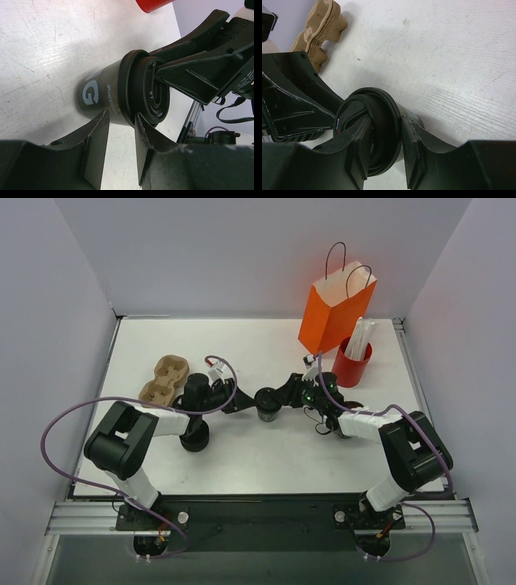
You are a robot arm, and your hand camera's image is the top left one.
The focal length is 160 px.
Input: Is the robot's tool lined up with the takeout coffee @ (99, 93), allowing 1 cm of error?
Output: No.
